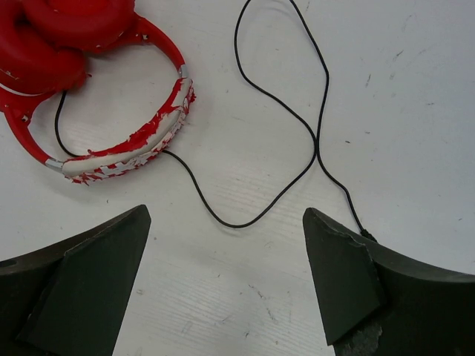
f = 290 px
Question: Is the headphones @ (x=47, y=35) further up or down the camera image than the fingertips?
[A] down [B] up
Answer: [B] up

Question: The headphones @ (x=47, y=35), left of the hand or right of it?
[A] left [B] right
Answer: [A] left

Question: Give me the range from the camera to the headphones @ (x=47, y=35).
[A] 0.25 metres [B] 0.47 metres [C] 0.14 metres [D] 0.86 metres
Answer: [A] 0.25 metres

